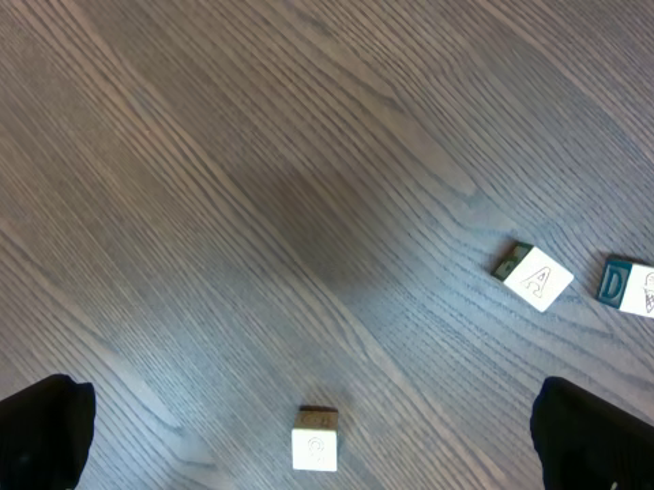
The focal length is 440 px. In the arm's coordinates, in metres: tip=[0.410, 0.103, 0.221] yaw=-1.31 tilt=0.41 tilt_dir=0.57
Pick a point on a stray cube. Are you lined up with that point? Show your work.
Stray cube: pixel (314, 433)
Where the gripper would land: (334, 273)
Gap right in the picture ≈ -0.011 m
Gap up in the picture ≈ -0.108 m
Picture right, in the arm's axes = (cos(yaw), sin(yaw)) = (cos(-1.31), sin(-1.31)) = (0.258, -0.966)
Picture up, in the arm's axes = (-sin(yaw), cos(yaw)) = (0.966, 0.258)
Move = gap right · picture right + gap up · picture up = -0.011 · (0.258, -0.966) + (-0.108) · (0.966, 0.258) = (-0.107, -0.017) m
Goal = tip + move = (0.410, 0.103) + (-0.107, -0.017) = (0.303, 0.086) m
Length of the move = √((-0.107)² + (-0.017)²) = 0.108 m
Lined up (within 0.02 m)? 0.108 ≥ 0.02, so no
